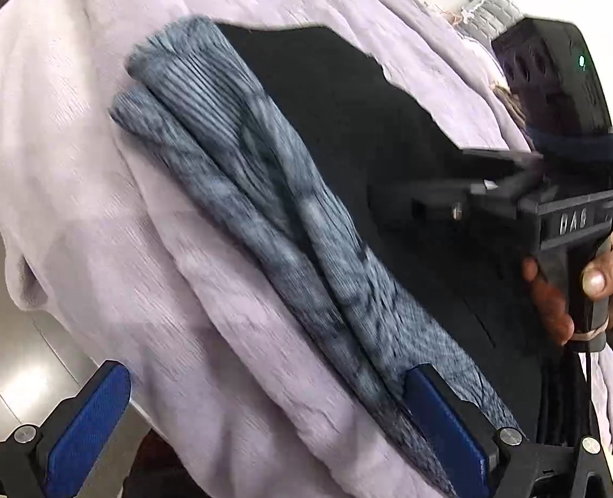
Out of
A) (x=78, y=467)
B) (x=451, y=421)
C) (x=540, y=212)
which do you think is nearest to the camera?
(x=78, y=467)

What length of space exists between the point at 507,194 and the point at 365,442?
0.112 meters

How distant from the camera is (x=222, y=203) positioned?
0.299 ft

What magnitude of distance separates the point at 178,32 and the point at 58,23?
0.070 metres

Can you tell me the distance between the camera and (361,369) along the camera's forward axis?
0.320 ft

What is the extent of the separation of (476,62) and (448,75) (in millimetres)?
391

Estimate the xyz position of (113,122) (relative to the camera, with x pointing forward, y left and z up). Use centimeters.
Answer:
(9.2, 6.4, 4.4)

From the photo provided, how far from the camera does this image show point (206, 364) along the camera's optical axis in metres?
0.092

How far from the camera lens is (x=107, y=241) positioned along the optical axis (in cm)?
8.9

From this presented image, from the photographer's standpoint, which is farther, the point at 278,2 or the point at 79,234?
the point at 278,2

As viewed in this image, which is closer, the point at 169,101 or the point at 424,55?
the point at 169,101

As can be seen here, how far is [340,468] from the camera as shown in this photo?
8.7 centimetres

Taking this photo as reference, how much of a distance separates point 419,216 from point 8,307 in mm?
892

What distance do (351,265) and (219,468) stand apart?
8.0 cm

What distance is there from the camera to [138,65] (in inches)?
3.41

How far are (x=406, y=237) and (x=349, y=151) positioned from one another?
43mm

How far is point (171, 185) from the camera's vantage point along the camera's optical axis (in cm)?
9.4

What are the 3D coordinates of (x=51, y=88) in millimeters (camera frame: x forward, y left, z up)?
(87, 95, 64)

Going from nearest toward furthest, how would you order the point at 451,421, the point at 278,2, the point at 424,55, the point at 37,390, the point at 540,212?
the point at 451,421, the point at 540,212, the point at 278,2, the point at 424,55, the point at 37,390

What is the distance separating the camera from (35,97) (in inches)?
3.36

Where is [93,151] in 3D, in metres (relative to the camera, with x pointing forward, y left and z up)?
(0.091, 0.071, 0.034)

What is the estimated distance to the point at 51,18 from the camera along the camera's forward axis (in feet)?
0.290

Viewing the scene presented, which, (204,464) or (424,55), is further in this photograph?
(424,55)
